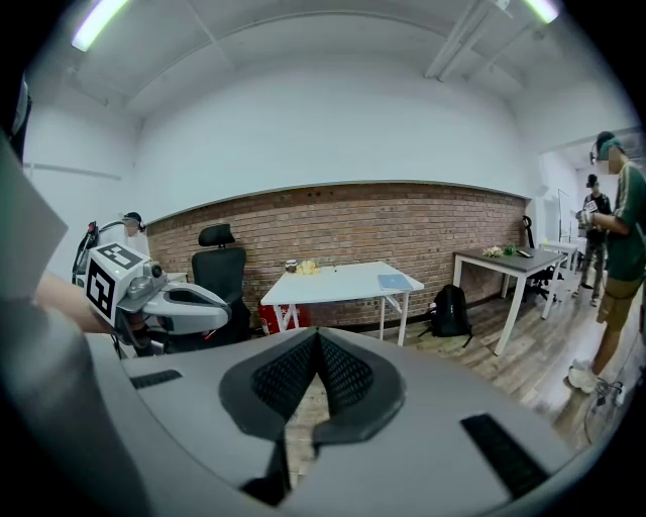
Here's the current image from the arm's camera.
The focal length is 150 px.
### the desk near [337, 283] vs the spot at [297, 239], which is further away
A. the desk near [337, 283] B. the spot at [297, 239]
B. the spot at [297, 239]

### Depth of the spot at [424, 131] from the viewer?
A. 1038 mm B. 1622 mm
A. 1038 mm

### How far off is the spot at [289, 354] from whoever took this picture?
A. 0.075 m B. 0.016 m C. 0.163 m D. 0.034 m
A. 0.075 m

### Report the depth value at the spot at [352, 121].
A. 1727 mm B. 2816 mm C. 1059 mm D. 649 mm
C. 1059 mm

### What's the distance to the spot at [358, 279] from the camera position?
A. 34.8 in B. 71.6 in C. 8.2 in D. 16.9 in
A. 34.8 in

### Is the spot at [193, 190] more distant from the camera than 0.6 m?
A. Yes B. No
A. Yes

